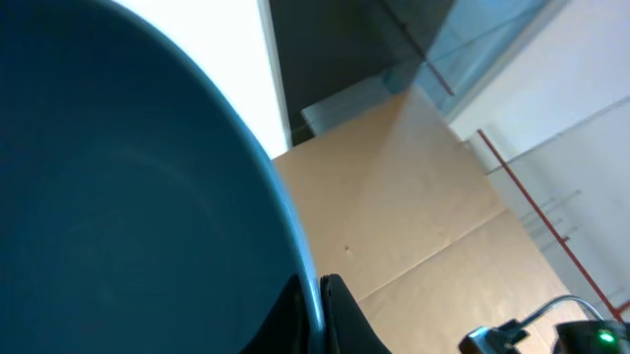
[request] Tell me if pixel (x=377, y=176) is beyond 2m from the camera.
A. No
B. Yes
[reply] A. No
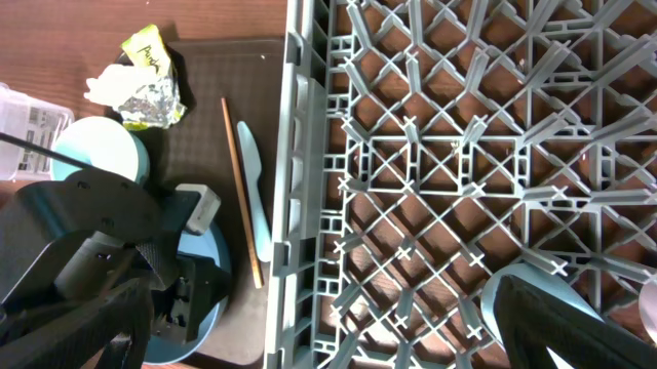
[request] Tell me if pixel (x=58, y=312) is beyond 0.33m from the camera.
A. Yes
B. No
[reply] B. No
